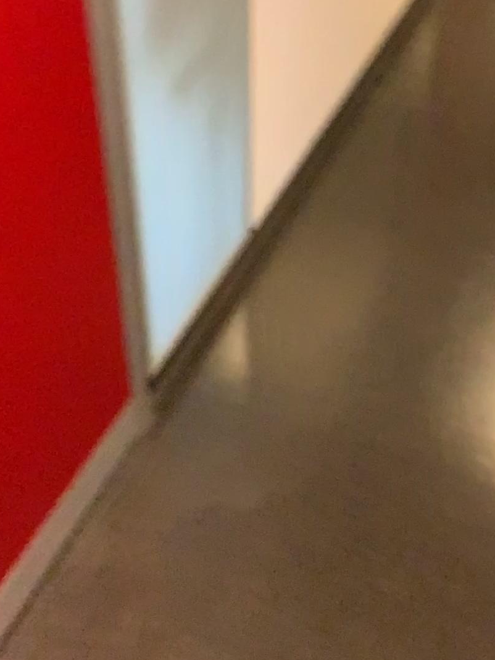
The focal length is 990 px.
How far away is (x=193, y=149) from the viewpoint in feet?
5.67

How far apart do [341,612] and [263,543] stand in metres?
0.18

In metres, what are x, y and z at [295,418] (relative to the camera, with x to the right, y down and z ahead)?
(0.09, 0.16, 1.85)

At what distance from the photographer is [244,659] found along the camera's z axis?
59.5 inches

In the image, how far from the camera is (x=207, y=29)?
1643mm

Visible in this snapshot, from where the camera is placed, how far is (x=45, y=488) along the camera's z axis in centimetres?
155

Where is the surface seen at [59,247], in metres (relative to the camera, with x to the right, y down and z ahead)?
(-0.26, -0.11, 1.37)

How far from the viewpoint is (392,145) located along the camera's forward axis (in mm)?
2515

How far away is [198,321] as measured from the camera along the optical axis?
6.52ft

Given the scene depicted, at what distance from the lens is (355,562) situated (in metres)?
1.63

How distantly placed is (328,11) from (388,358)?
85 cm

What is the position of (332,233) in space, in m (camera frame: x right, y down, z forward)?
(0.19, -0.22, 2.25)

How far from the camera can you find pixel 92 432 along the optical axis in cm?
166

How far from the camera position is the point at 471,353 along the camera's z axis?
197 centimetres
